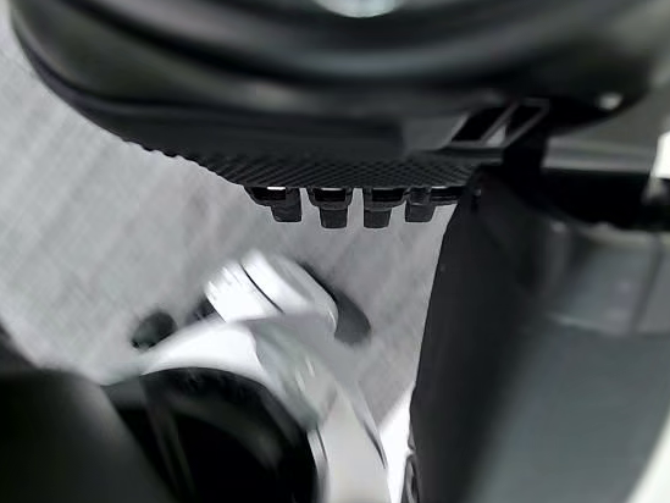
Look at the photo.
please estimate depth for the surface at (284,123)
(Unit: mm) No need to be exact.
The surface at (284,123) lies at roughly 51 millimeters from the camera.
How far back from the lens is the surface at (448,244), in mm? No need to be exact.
The distance between the lens and the surface at (448,244) is 60 millimeters.
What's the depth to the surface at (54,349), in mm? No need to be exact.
The surface at (54,349) appears at a camera distance of 583 millimeters.
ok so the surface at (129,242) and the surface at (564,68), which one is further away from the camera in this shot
Comparing how far the surface at (129,242) and the surface at (564,68) are from the camera, the farther is the surface at (129,242).
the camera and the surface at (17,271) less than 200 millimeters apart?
no
